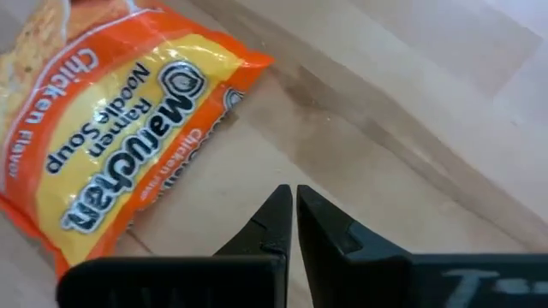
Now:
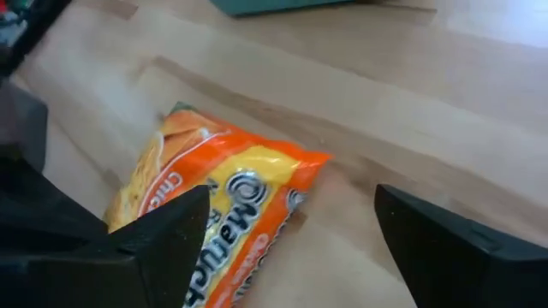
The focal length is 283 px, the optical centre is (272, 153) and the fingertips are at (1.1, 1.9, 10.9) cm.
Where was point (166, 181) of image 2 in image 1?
[75, 58]
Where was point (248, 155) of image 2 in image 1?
[186, 43]
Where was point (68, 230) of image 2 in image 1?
out of view
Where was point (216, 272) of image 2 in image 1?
[144, 161]
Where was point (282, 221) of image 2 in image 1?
[217, 118]
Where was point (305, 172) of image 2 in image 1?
[247, 72]
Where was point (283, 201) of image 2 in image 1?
[221, 99]
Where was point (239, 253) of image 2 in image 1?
[170, 145]
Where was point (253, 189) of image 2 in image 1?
[189, 82]
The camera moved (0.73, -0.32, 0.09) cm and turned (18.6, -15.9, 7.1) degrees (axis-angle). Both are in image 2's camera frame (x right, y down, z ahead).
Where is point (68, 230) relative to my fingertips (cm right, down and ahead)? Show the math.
In image 1: out of view, so can't triangulate
Estimated depth: about 16.4 cm
Right of the camera: about -12.0 cm
Down from the camera: about 4.5 cm
Offset = (right, down, depth) - fingertips = (-12.0, 4.5, 16.4) - (1.1, 1.9, 10.9) = (-13.1, 2.6, 5.5) cm
Would closing now pinch that exact spot? no
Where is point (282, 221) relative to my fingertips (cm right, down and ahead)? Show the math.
In image 1: (217, 118)
Lens distortion: small, but there's too little parallax to triangulate reliably
Estimated depth: about 15.0 cm
Right of the camera = (x - centre x) * depth / focal length = (282 - 272) * 15.0 / 283 = 0.5 cm
Down from the camera = (y - centre y) * depth / focal length = (221 - 153) * 15.0 / 283 = 3.6 cm
Offset = (right, down, depth) - fingertips = (0.5, 3.6, 15.0) - (1.1, 1.9, 10.9) = (-0.6, 1.7, 4.1) cm
Would closing now pinch that exact spot? no
